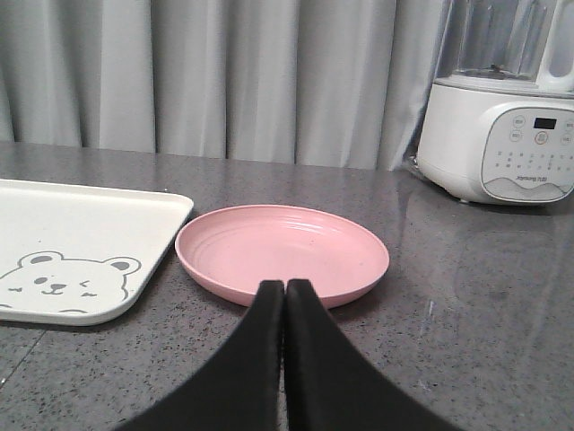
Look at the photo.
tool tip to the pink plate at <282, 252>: 32.7 cm
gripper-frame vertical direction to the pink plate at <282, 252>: down
